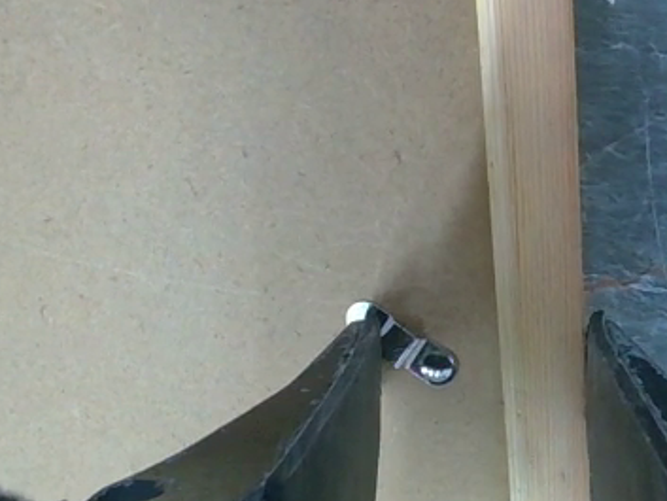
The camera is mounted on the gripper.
Question: How far away from the viewer does pixel (x=607, y=104) sit? Answer in meters.
Answer: approx. 0.142 m

Question: What distance separates pixel (x=392, y=333) from the camera? Answer in meters.
Answer: approx. 0.156 m

Question: What's the camera depth reading for pixel (x=97, y=469)? Answer in meters.
Answer: approx. 0.182 m

Question: Report the depth value at pixel (x=513, y=212). Answer in meters.
Answer: approx. 0.142 m

Question: What's the depth to pixel (x=437, y=169)? Answer in meters.
Answer: approx. 0.149 m

Question: From where this photo was taken, how far away is pixel (x=618, y=89)? Answer in meters.
Answer: approx. 0.141 m

Question: How far is pixel (x=575, y=388) from me, looking through this camera? Answer in meters.
Answer: approx. 0.148 m

Question: How much distance lies between pixel (x=607, y=104) and pixel (x=392, y=333), point to point? Answer in meters.
Answer: approx. 0.059 m

